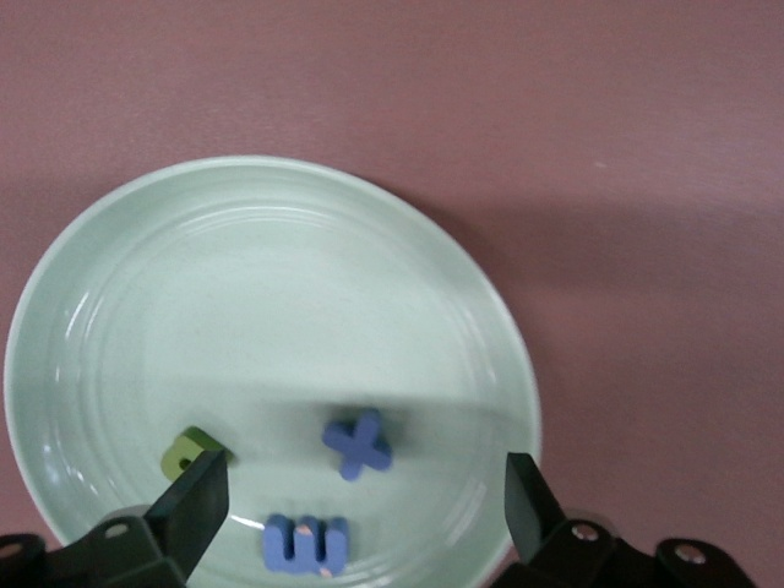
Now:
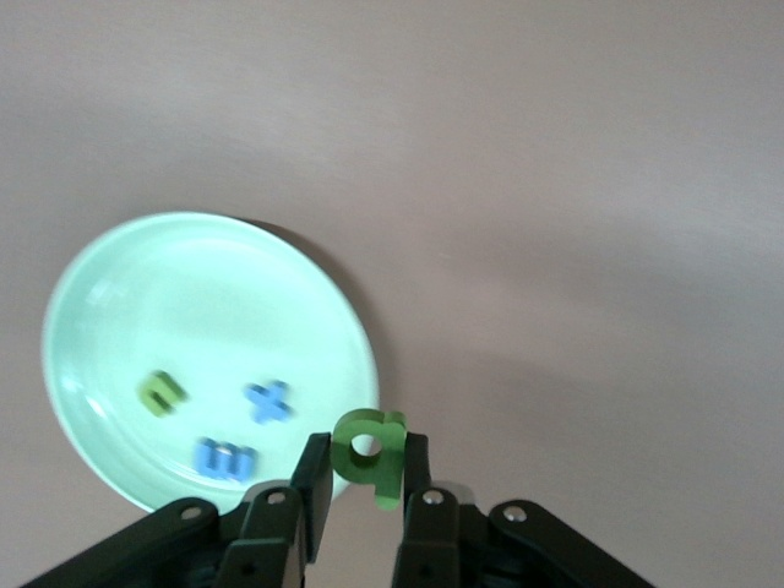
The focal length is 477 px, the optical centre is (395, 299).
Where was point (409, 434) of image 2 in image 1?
on the gripper
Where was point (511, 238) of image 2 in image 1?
[705, 116]
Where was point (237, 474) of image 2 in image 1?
[327, 562]
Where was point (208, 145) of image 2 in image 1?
[208, 63]
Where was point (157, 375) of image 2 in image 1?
[186, 434]
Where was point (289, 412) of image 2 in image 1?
[394, 455]
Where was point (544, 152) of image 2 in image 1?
out of view
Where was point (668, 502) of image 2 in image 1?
out of view
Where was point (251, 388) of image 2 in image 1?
[331, 429]
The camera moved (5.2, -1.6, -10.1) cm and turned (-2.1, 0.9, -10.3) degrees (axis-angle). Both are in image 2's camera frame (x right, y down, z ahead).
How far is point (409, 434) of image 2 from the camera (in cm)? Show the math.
In image 1: it moves with the camera, so can't triangulate
Depth ≈ 15.9 cm
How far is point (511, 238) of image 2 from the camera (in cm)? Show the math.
In image 1: (705, 116)
Lens distortion: small
Corrected for the turn = (705, 116) rotated by (2.1, -0.9, 10.3) degrees = (727, 156)
Shift in x = 727 - 511 = 216 px
Pixels from centre = 727 - 395 = 332 px
Depth = (focal length · move right - pixels from centre · move ahead) / shift = (477 · 5.2 - 332 · (-10.1)) / 216 = (2480.4 - (-3353.2)) / 216 = 5833.6 / 216 = 27.0 cm
